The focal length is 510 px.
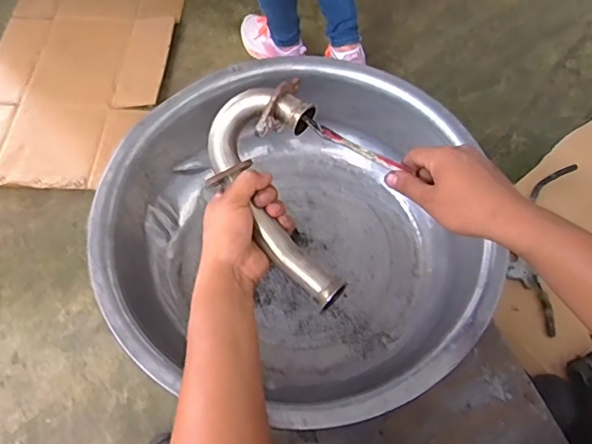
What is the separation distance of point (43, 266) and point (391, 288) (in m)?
0.81

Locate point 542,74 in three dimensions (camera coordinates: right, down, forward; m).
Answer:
(0.683, -0.409, 1.395)

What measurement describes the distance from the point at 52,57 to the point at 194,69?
1.294ft

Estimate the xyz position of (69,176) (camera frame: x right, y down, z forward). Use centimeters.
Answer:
(-56.2, -11.3, 126.0)

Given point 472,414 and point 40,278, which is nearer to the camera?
point 472,414

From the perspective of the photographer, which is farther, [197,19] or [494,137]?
[197,19]

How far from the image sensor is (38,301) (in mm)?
1099

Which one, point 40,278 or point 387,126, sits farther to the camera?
point 40,278

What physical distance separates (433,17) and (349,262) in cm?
105.6

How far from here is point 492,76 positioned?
1.43 m

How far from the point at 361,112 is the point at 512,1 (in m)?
1.08

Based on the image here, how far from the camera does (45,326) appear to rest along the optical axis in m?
1.07

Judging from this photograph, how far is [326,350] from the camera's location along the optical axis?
694 millimetres

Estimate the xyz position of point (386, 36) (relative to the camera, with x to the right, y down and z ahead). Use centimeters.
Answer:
(27.5, -56.6, 153.2)

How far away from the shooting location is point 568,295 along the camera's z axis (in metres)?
0.43

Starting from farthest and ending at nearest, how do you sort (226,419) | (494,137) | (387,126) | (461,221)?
(494,137) → (387,126) → (461,221) → (226,419)

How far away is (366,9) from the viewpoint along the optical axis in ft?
5.26

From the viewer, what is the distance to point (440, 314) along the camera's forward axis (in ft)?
2.23

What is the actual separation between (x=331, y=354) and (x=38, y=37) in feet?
4.18

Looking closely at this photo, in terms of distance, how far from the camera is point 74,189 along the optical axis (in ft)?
4.08

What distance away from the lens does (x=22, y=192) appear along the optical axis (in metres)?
1.23

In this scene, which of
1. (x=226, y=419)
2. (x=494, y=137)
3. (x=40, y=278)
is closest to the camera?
(x=226, y=419)

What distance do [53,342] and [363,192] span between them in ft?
2.37
